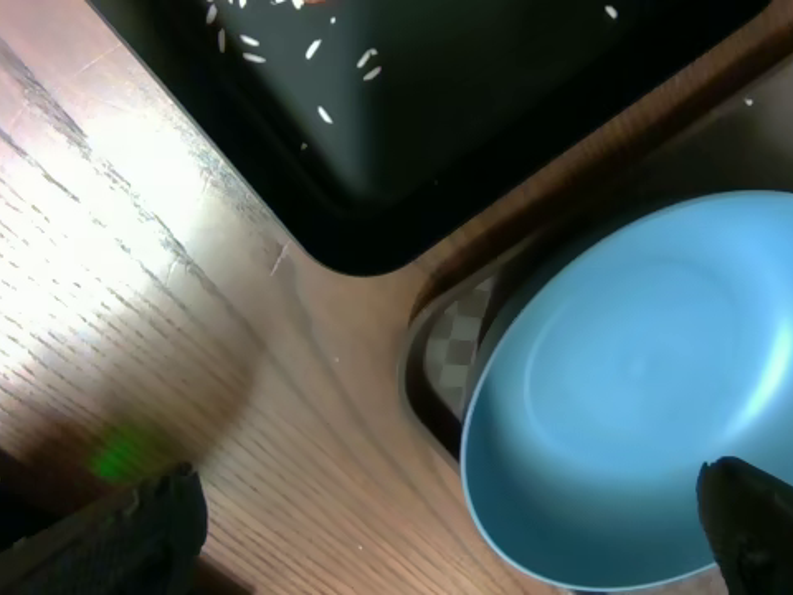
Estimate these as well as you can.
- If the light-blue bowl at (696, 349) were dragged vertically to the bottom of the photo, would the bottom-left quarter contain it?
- No
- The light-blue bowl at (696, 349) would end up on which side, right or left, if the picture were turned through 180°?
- Left
